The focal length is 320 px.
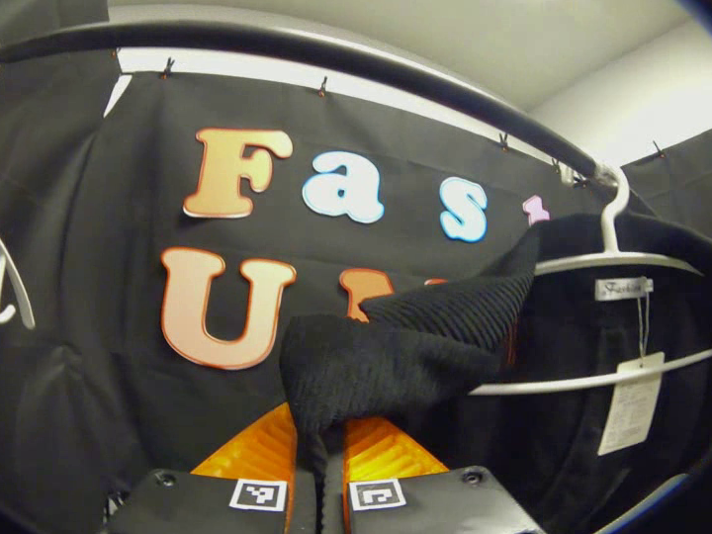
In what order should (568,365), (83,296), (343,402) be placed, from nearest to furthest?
1. (343,402)
2. (568,365)
3. (83,296)

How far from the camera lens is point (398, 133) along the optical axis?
961 millimetres

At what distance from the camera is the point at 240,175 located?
751 millimetres

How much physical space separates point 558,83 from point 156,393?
10.507ft

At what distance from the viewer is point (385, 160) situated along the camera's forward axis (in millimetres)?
919

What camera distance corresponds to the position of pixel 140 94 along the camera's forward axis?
70.2cm

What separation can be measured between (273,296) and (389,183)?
49.7 centimetres

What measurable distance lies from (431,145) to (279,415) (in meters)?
1.075

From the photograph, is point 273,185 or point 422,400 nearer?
point 422,400

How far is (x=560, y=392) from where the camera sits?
136 millimetres

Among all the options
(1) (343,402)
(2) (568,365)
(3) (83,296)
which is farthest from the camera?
(3) (83,296)

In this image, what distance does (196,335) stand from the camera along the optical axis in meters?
0.651

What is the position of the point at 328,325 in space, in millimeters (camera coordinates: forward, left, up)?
(120, 10, -26)

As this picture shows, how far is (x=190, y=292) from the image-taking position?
66.1cm

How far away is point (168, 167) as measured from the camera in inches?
27.14

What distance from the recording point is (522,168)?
3.760ft

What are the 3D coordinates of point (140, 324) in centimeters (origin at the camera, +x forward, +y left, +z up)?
(63.6, 52.1, -17.2)

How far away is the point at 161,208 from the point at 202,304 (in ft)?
0.989

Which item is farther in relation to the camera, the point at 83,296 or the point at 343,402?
the point at 83,296

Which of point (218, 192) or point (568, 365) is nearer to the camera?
point (568, 365)

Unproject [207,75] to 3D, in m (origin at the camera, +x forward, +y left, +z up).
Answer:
(0.777, 0.474, 0.717)

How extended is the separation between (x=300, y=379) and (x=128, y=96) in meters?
1.129

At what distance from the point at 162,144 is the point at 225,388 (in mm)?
749
